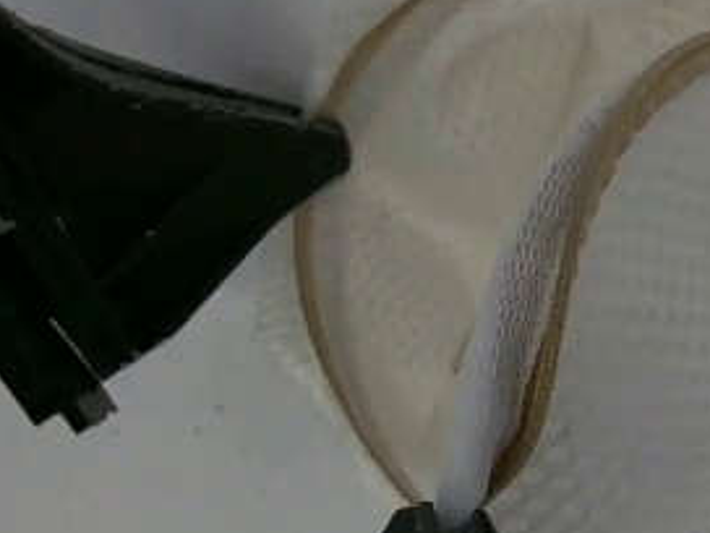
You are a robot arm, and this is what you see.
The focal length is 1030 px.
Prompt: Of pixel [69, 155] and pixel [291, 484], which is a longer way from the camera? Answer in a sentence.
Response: Comparing pixel [291, 484] and pixel [69, 155], the more distant object is pixel [291, 484].

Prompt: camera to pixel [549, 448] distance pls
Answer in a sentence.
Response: The distance from the camera to pixel [549, 448] is 14.8 centimetres.

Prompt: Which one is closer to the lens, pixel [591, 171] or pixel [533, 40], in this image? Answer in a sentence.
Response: Comparing pixel [591, 171] and pixel [533, 40], the smaller distance from the camera belongs to pixel [591, 171].

